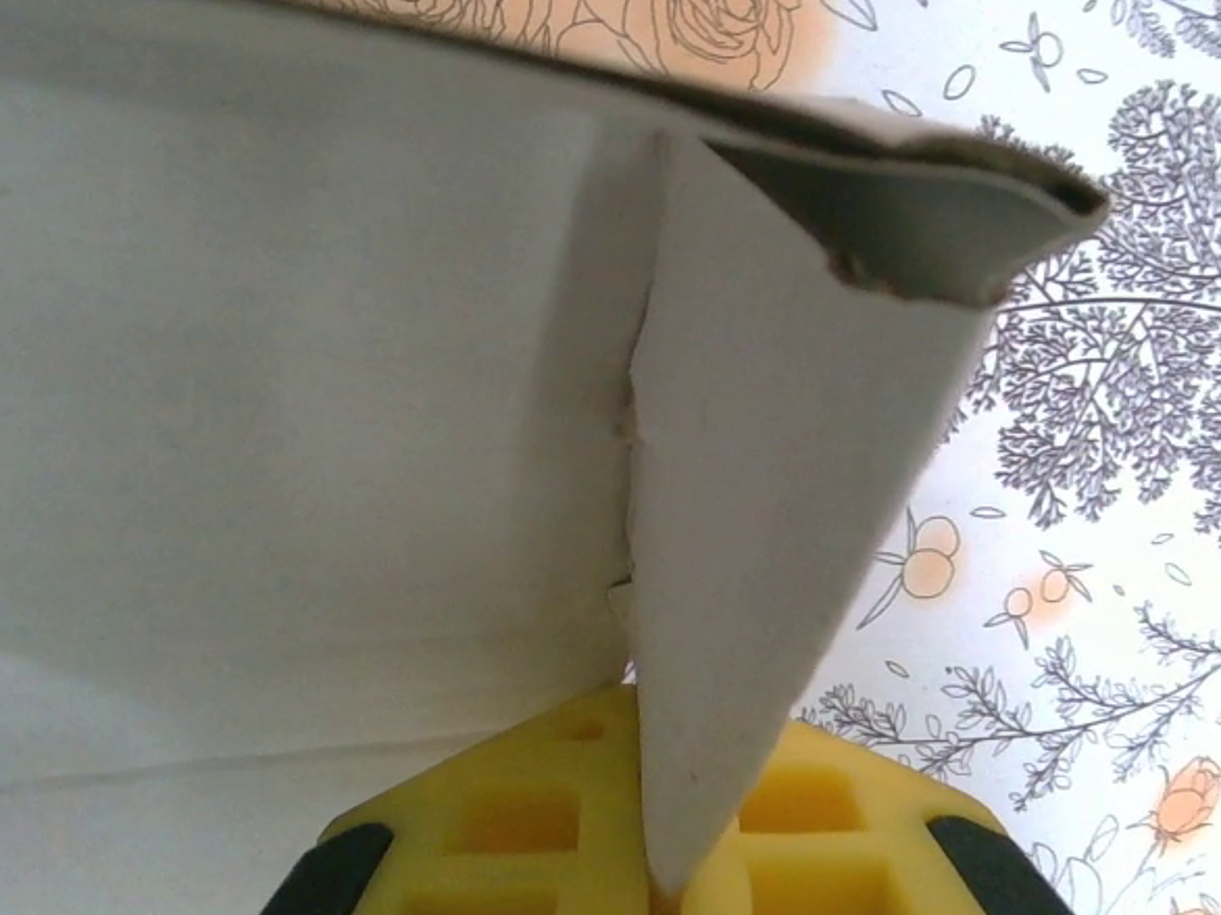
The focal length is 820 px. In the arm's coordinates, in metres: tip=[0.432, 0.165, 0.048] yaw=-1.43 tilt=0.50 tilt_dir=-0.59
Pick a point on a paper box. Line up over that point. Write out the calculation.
Paper box: at (430, 376)
Where the gripper would land: (598, 662)
Offset right in the picture ≈ -0.022 m
Offset up in the picture ≈ 0.040 m
Picture right, in the arm's axes = (cos(yaw), sin(yaw)) = (cos(-1.43), sin(-1.43)) = (0.140, -0.990)
Picture up, in the arm's axes = (-sin(yaw), cos(yaw)) = (0.990, 0.140)
Move = offset right * picture right + offset up * picture up = -0.022 * (0.140, -0.990) + 0.040 * (0.990, 0.140) = (0.037, 0.027) m
Goal = tip + move = (0.432, 0.165) + (0.037, 0.027) = (0.469, 0.192) m
Length of the move = sqrt(0.037^2 + 0.027^2) = 0.046 m
Already lined up (within 0.02 m)? 0.046 >= 0.02, so no
